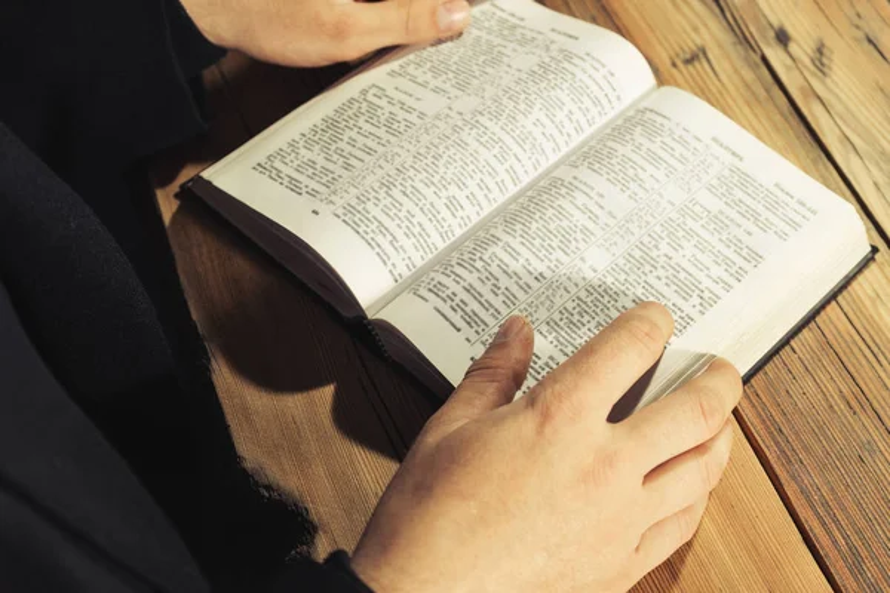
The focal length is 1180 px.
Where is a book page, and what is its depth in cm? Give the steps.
Pixel: (643, 248)
Edges: (380, 315), (847, 203)
Apparent size = sqrt((847 - 380)**2 + (315 - 203)**2) = 480 px
Real size ~ 20.0 cm
Depth = focal length * real size / apparent size = 1180 * 20.0 / 480 = 49.2 cm
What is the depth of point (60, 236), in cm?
45.5
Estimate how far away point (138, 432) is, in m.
0.528
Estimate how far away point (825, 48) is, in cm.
56.6
